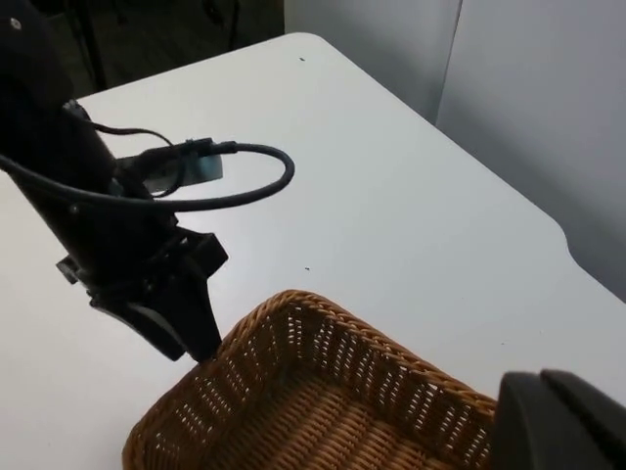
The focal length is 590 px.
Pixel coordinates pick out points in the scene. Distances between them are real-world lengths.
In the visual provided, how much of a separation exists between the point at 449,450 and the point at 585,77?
0.405 m

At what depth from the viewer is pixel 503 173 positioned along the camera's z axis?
0.769m

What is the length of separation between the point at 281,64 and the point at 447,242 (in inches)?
14.89

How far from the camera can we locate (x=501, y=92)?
0.724 meters

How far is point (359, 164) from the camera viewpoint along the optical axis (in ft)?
2.284

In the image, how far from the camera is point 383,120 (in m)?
0.757

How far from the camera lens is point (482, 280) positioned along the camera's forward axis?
587mm

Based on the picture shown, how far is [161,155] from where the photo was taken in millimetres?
377

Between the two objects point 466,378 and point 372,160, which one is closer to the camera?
point 466,378

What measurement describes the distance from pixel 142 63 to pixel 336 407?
76.33 inches

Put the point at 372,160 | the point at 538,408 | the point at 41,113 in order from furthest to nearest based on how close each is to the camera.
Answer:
the point at 372,160
the point at 41,113
the point at 538,408

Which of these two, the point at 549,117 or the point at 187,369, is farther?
the point at 549,117

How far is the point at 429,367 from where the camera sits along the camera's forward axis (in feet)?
1.455

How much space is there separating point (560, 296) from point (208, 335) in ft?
1.164

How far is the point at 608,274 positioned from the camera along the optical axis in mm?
683

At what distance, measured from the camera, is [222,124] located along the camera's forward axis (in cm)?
73.3

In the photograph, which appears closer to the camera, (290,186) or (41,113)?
(41,113)

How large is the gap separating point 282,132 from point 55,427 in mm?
418

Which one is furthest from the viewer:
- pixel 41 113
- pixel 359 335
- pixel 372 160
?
pixel 372 160

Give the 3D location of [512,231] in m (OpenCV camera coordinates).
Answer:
(0.212, -0.022, 0.635)

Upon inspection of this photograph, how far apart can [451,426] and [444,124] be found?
50.4 cm

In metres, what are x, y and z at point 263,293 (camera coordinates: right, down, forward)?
(-0.046, 0.039, 0.562)

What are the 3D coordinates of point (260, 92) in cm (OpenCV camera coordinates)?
(-6.7, -20.9, 78.4)
